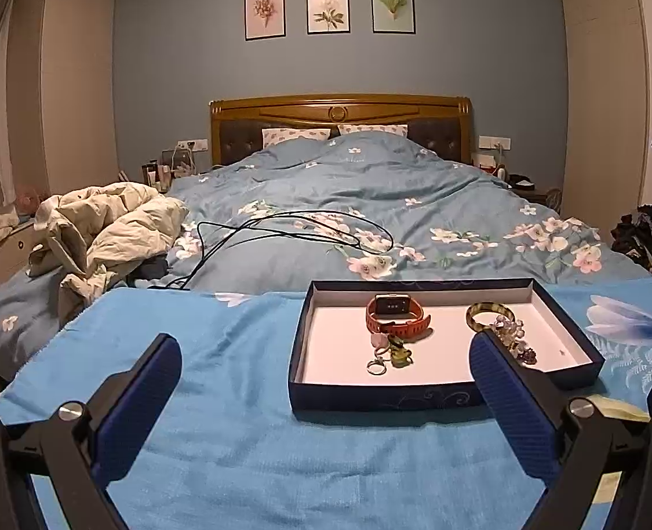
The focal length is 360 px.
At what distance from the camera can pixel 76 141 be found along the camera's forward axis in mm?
2015

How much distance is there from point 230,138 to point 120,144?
1.08 m

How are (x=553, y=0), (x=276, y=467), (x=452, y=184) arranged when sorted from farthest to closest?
(x=553, y=0) → (x=452, y=184) → (x=276, y=467)

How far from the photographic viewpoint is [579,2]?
1509 mm

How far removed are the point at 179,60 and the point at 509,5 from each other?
252.8 cm

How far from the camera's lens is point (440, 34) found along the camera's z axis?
1999 millimetres

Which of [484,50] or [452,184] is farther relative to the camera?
[484,50]

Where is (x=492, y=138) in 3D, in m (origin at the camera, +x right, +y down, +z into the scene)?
(1.210, -0.889, 2.264)

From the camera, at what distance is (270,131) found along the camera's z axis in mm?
2229

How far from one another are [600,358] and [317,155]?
6.174 feet

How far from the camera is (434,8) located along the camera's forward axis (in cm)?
191.8

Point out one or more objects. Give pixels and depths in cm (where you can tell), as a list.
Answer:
- crumpled cream quilt [114, 229]: 76.1 cm
- bed [381, 200]: 127.5 cm
- bright blue cloth [265, 467]: 22.9 cm
- wooden headboard [340, 119]: 222.6 cm
- black cable [288, 232]

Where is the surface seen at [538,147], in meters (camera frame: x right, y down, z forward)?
(1.612, -0.851, 2.246)

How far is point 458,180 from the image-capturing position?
1.45 meters

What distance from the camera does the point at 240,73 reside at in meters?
2.23

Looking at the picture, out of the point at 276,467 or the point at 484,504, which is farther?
the point at 276,467

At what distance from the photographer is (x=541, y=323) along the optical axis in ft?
1.25

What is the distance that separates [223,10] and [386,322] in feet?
8.64
